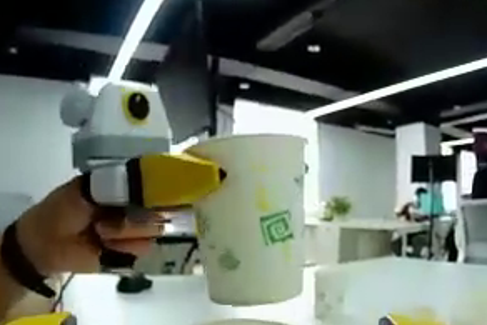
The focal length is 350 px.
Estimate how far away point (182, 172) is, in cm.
16.8
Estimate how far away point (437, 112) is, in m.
5.503
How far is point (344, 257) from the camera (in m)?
4.007
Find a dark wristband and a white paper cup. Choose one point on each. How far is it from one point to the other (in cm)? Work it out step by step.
Dark wristband: pixel (17, 264), depth ~ 29.1 cm
White paper cup: pixel (251, 220), depth ~ 16.8 cm
Gap in the image plane ~ 22.3 cm
Depth gap = 29.1 - 16.8 = 12.3 cm
Total distance = sqrt(gap in the image plane**2 + depth gap**2) = sqrt(22.3**2 + 12.3**2) = 25.5 cm
